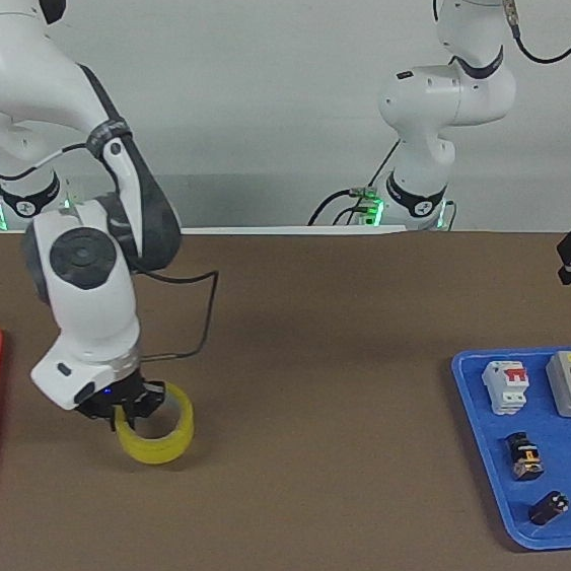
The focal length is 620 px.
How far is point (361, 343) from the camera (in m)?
1.095
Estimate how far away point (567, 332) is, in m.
1.112
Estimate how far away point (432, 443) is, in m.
0.979
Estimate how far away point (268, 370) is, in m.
1.056
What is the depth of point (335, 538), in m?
0.887
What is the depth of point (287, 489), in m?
0.930
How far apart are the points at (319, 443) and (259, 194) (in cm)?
118.2
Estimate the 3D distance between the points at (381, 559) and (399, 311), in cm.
46.1
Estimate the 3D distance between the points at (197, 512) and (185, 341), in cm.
31.5
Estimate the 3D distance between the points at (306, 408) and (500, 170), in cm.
134.5
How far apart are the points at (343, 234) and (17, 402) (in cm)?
69.7
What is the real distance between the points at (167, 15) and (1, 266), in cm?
78.0
